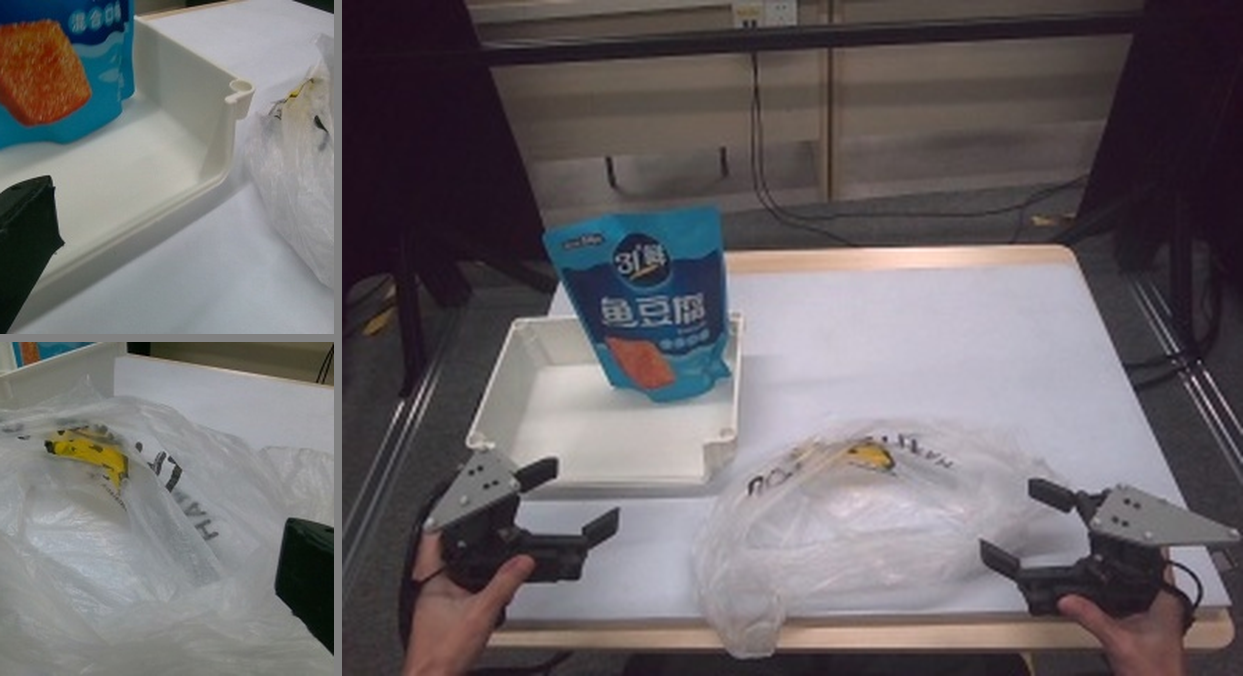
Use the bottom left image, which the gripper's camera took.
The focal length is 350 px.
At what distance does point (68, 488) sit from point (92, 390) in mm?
84

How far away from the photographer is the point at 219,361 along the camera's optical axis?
1597 millimetres

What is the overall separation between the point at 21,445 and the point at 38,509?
0.194ft

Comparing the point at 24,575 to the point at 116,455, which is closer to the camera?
the point at 24,575

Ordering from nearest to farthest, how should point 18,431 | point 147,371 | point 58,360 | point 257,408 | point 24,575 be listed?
point 24,575 < point 18,431 < point 58,360 < point 257,408 < point 147,371

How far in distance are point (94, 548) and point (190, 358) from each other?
5.176ft

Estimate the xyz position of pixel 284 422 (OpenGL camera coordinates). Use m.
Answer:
(0.122, 0.093, -0.400)

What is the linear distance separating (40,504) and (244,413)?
0.261m

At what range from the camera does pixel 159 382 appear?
50.6cm

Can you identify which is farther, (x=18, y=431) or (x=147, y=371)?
(x=147, y=371)

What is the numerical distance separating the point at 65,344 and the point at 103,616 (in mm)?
345

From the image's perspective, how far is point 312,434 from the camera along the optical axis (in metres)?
0.375

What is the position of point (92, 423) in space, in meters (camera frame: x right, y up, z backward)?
(-0.055, 0.063, -0.248)

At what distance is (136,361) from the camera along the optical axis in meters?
0.594

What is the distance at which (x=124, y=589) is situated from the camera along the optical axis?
0.669ft

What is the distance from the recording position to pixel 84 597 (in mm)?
198

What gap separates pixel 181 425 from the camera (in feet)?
0.695

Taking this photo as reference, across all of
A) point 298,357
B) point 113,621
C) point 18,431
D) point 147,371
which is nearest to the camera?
point 113,621

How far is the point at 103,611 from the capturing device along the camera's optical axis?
0.192 metres

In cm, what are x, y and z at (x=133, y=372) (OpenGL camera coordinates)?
(-5.4, 21.5, -54.3)

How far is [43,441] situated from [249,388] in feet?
1.009

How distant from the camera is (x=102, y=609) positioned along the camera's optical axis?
19.3 cm

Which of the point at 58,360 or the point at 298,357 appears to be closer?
the point at 58,360
